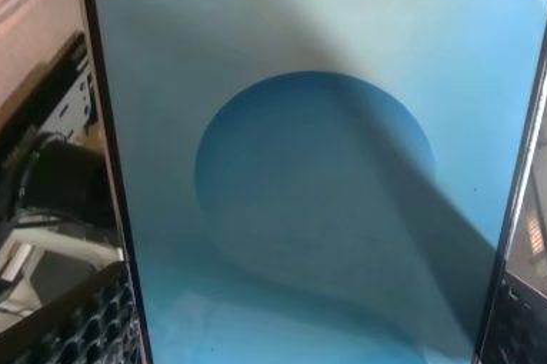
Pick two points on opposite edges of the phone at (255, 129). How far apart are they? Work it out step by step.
Real size ≈ 6.9 cm
Endpoints: (104, 129), (536, 129)
Size in the image = 536 − 104 = 432 px
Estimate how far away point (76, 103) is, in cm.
43.7
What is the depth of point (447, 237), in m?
0.081
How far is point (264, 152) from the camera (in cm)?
7.6
